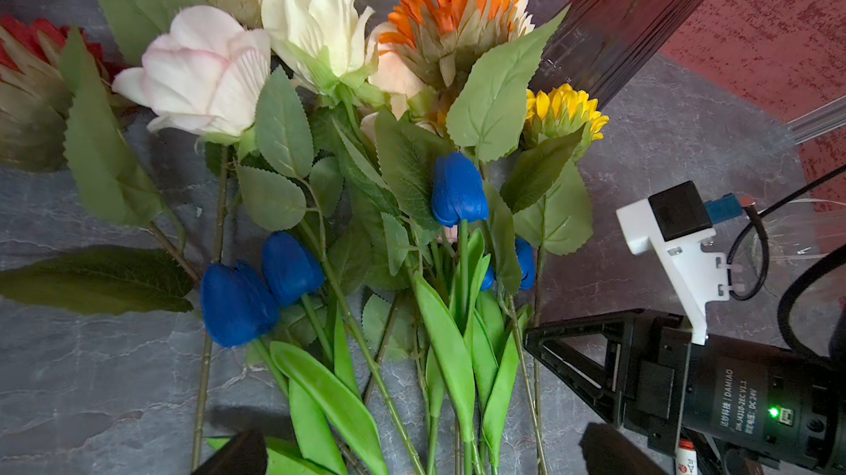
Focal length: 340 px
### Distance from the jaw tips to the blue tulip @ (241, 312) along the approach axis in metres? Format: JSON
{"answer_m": 0.082}

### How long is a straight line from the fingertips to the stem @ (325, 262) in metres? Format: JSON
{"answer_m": 0.146}

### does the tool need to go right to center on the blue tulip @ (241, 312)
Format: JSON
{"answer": false}

